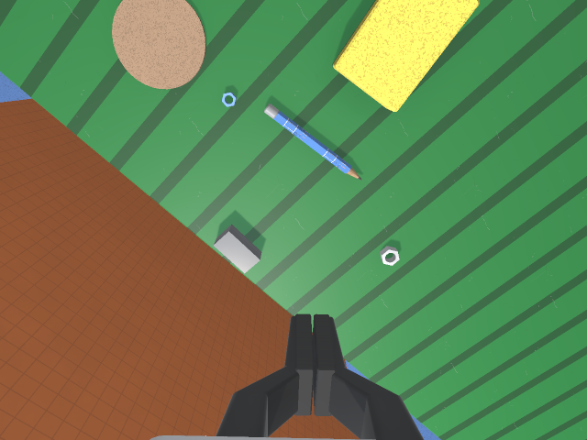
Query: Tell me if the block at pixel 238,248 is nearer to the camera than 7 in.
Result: no
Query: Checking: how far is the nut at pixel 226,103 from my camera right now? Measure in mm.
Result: about 377 mm
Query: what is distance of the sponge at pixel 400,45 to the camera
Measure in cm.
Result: about 33.1 cm
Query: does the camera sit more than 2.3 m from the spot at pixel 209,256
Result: no
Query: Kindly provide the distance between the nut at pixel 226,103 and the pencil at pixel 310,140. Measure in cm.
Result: about 9.3 cm
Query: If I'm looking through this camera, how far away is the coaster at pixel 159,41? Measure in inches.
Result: about 14.1 in
